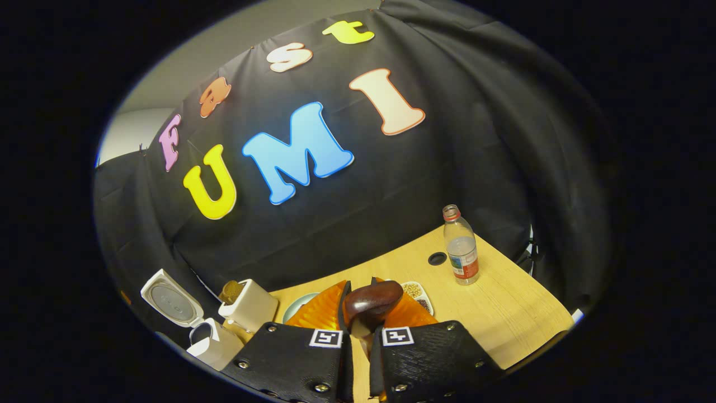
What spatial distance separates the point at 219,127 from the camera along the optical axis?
53.9 cm

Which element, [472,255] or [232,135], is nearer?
[472,255]

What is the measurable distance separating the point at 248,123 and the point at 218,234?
0.578 metres

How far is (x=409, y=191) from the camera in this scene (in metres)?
0.614

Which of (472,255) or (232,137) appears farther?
(232,137)

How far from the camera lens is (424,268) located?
0.466 m

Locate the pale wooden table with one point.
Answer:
(503,313)

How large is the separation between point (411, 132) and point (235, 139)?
2.253 ft

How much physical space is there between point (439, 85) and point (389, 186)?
487 mm

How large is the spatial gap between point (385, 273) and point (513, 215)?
54.8 centimetres

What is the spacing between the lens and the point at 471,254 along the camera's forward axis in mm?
293

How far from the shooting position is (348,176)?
60.3 cm

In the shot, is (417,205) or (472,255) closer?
(472,255)

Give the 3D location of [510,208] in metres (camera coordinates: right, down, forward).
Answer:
(0.576, 0.017, 0.502)

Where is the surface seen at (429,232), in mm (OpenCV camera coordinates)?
(256, 116, 617)

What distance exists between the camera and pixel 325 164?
59.5 centimetres

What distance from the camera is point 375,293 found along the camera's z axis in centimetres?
8.6

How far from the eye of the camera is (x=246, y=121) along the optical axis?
54.6cm
